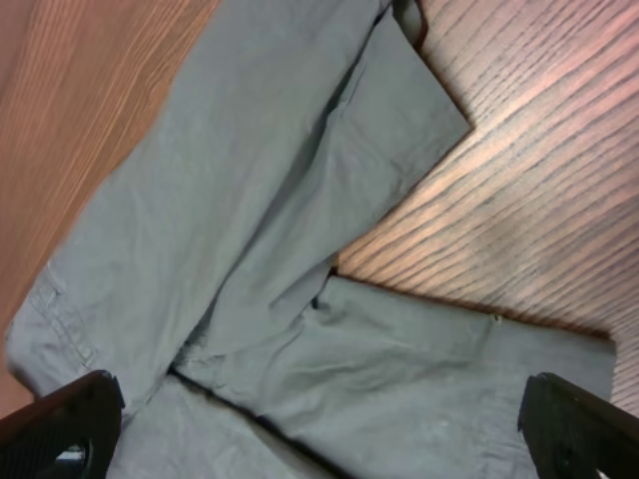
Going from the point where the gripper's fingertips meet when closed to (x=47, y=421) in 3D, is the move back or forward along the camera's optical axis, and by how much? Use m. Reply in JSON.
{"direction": "back", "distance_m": 0.024}

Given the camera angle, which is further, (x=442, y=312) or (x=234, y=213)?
(x=234, y=213)

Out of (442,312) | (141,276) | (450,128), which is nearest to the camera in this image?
(450,128)

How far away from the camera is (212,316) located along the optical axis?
353 millimetres

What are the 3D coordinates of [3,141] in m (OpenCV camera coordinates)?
(-0.350, -0.108, 0.474)

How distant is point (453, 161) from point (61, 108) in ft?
1.228

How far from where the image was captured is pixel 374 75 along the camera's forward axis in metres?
0.253

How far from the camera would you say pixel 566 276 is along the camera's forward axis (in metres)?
0.221

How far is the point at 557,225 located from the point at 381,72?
0.128 metres

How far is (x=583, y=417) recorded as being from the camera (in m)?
0.074

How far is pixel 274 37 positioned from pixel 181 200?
14.6 centimetres

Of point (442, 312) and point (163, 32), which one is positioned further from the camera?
point (163, 32)

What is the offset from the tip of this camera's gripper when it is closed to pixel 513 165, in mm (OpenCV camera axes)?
(102, -73, 131)

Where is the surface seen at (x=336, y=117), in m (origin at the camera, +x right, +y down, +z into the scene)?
(0.010, -0.077, 0.272)

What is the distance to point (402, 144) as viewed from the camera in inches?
9.88

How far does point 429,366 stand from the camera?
0.872 feet

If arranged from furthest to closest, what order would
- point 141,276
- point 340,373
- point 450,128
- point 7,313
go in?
point 7,313 > point 141,276 > point 340,373 > point 450,128

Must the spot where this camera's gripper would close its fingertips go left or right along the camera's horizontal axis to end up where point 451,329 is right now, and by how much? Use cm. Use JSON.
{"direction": "right", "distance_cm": 7.8}

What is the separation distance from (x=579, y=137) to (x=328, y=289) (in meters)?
0.170

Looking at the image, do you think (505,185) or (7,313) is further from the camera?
(7,313)

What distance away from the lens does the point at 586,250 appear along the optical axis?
21.5 cm

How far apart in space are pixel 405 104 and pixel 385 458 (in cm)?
23.0

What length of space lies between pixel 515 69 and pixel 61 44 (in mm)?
395

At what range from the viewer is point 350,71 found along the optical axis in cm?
26.4

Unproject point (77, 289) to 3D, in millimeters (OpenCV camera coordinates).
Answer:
(-249, 51, 443)

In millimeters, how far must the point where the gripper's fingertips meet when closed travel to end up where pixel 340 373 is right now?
213

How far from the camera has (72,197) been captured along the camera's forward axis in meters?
0.424
